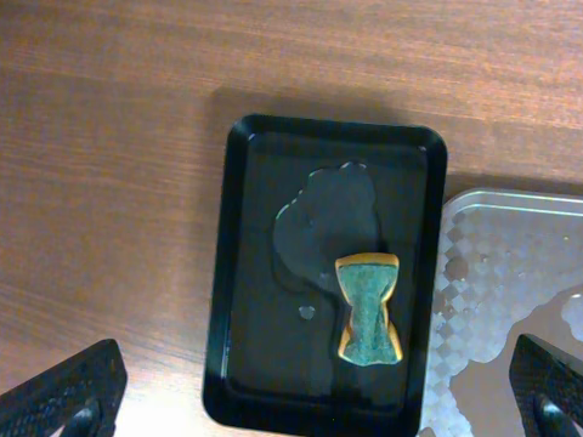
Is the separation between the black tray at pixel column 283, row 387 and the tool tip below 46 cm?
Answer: yes
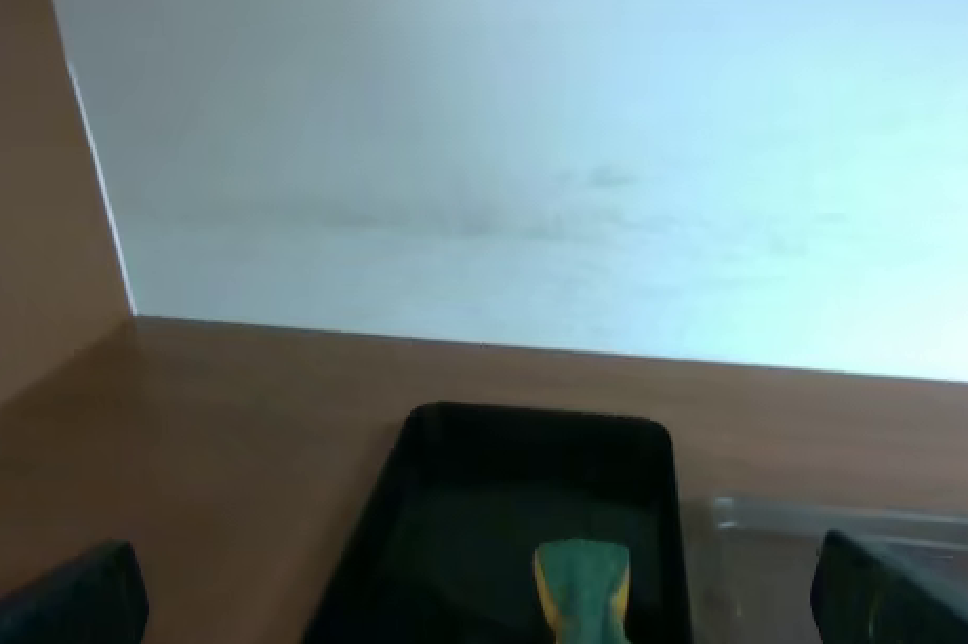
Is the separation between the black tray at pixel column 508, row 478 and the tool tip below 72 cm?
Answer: yes
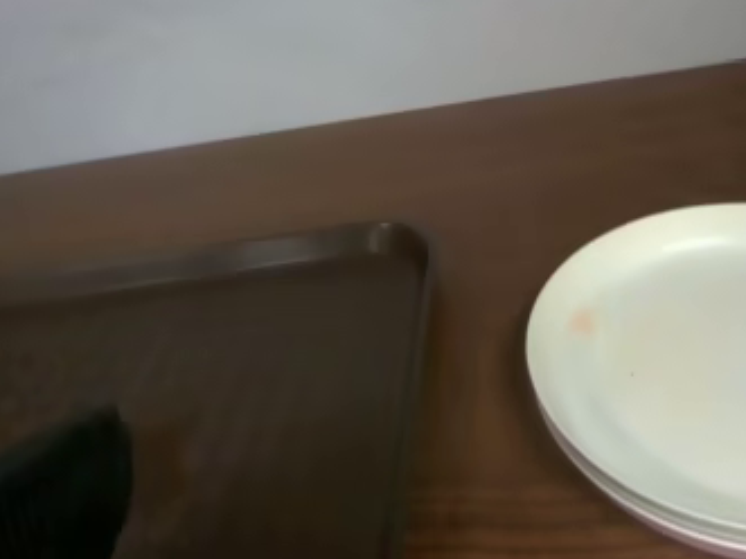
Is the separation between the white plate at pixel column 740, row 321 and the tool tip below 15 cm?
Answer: no
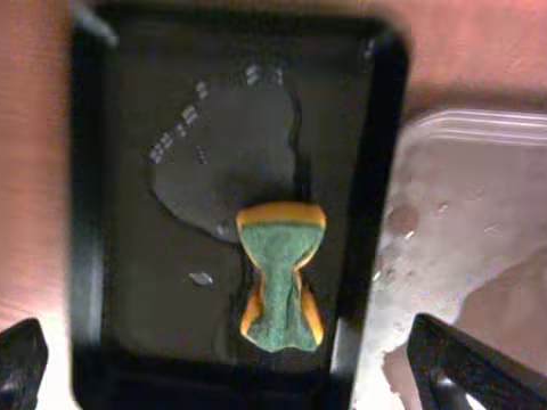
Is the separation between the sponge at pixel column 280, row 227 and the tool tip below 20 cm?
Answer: yes
